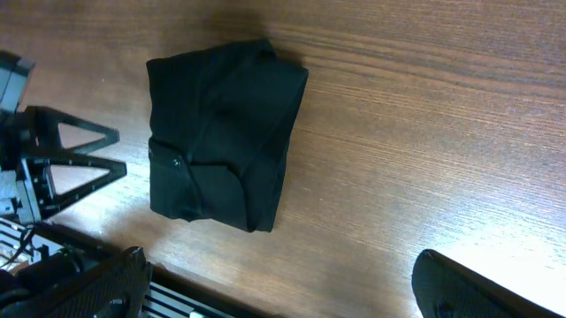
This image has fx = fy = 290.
- Where does the garment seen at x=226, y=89 lie vertically with respect to the gripper's line of approach, according to the wrist camera (inches)?
= up 0.5
- Lateral shift needed to align the end effector with the garment (inches)?
= left 2.2
- What advance is still needed to bring the fingertips level with the garment (inches)? Number only.
= 8.8
